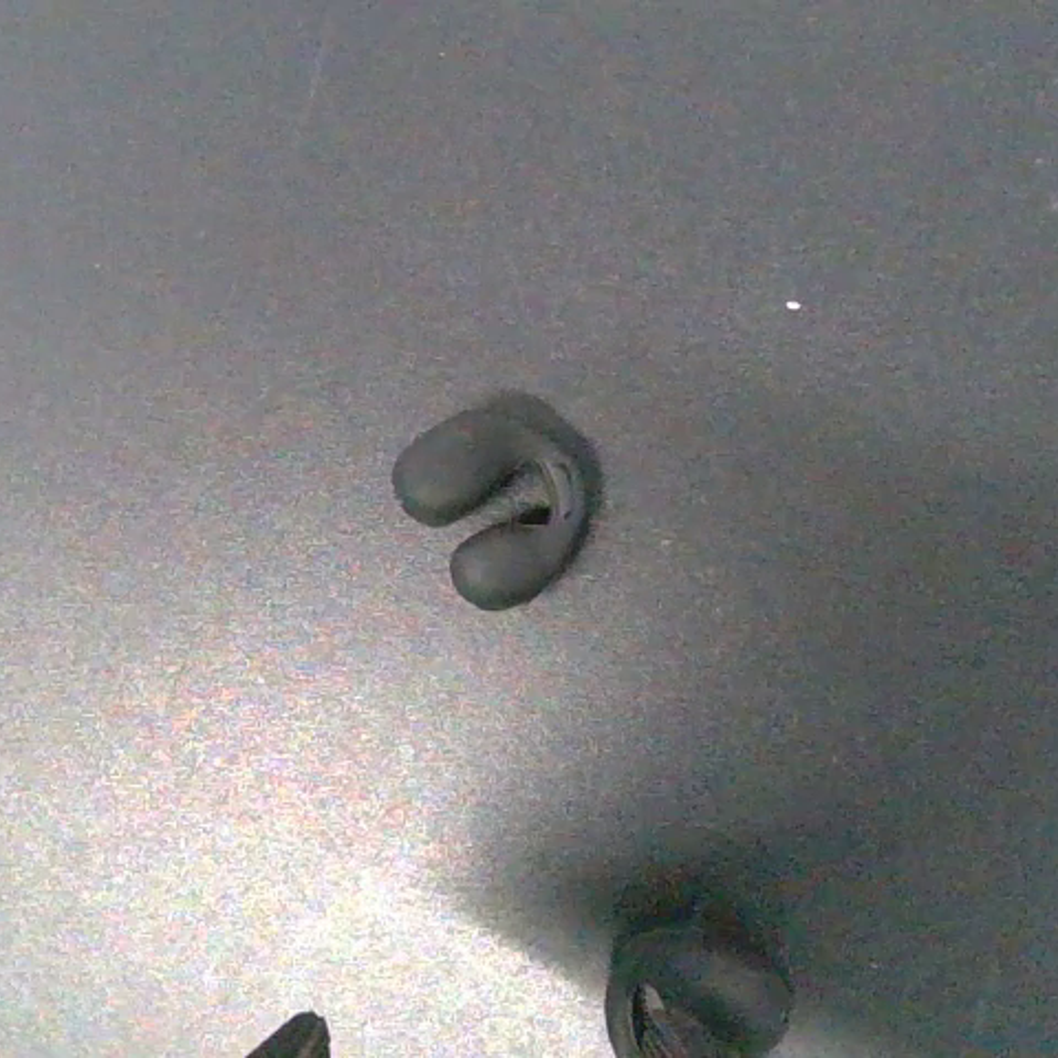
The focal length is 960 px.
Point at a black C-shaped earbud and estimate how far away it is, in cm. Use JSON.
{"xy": [461, 461], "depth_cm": 12.6}
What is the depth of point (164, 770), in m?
0.150
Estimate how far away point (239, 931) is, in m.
0.145
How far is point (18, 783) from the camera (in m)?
0.158
